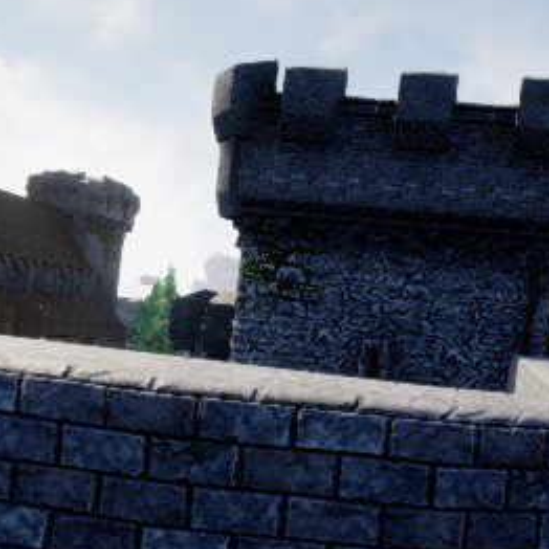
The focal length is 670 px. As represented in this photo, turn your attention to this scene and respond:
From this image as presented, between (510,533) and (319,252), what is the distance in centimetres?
1625

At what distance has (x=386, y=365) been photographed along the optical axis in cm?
1713

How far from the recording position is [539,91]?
15826 millimetres

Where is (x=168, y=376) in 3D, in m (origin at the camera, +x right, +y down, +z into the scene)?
(-0.31, 0.32, 2.13)

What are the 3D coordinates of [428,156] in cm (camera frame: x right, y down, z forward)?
(402, -299, 1706)

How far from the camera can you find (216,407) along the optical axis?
6.52 feet

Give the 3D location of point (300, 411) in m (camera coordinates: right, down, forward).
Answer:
(0.09, 0.41, 1.95)

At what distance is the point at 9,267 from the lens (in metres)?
58.3

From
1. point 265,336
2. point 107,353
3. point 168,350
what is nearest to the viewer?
point 107,353

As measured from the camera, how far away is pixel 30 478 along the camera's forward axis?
2125mm

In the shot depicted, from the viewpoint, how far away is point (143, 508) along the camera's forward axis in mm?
1999

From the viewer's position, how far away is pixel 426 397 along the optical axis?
2210 millimetres

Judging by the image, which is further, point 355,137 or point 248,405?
point 355,137

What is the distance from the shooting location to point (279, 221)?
18.3m

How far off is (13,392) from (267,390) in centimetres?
77

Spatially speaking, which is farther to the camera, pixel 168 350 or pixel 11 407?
pixel 168 350

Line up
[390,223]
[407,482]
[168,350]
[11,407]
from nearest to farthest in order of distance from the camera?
[407,482] → [11,407] → [390,223] → [168,350]

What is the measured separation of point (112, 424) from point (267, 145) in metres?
16.9

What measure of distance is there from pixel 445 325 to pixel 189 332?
11268mm

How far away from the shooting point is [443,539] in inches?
73.1

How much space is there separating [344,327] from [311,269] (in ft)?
6.03

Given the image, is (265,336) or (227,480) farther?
(265,336)

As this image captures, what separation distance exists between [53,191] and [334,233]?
55.7 metres
